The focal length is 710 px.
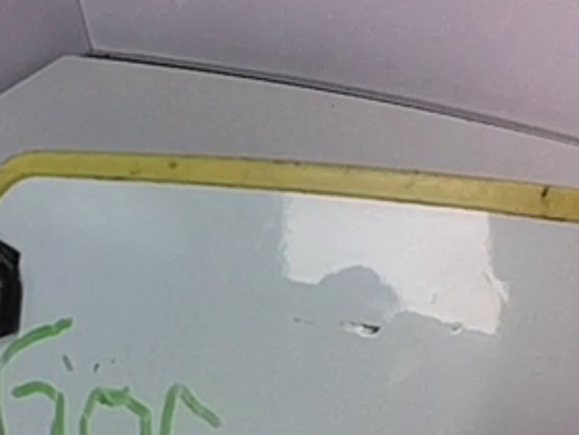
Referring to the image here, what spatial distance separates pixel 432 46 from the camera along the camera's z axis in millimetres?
596

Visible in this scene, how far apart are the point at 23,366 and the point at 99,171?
0.050m

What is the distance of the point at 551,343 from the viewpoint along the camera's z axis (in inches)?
4.54

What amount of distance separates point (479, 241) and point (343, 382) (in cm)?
3.6

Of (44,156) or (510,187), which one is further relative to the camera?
(44,156)

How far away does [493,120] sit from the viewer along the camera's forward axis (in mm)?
601

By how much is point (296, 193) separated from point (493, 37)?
0.482 metres

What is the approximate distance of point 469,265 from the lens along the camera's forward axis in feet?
0.391

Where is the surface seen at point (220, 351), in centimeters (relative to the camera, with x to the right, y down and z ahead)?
(-1.3, 2.6, 13.5)

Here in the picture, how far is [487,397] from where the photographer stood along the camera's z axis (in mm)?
119

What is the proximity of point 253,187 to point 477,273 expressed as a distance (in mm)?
43

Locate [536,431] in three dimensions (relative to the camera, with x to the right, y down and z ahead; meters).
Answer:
(0.044, 0.037, 0.117)

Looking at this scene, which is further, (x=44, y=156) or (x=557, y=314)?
(x=44, y=156)

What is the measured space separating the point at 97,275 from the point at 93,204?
15mm

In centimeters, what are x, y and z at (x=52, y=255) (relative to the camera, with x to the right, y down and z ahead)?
(-5.1, 0.8, 14.7)

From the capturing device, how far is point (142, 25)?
2.575 ft

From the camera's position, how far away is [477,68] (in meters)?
0.583

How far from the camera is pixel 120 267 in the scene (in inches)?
5.58

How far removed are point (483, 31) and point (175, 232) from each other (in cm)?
48.6

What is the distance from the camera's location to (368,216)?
0.124 meters
